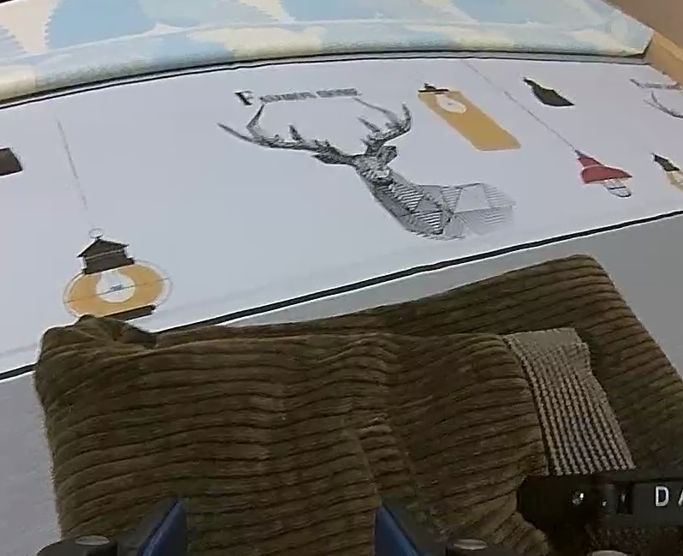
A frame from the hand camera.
Along the camera's viewing axis, point 107,21 is 25.9 in out.
As the crow flies, point 270,162 to point 420,146 is 5.6 in.
The nearer to the camera, of point 674,200 and point 523,300, is point 523,300.
From where the picture was taken, point 2,194 is about 16.5 in away.
The z-distance from the camera to point 270,162 is 19.7 in.
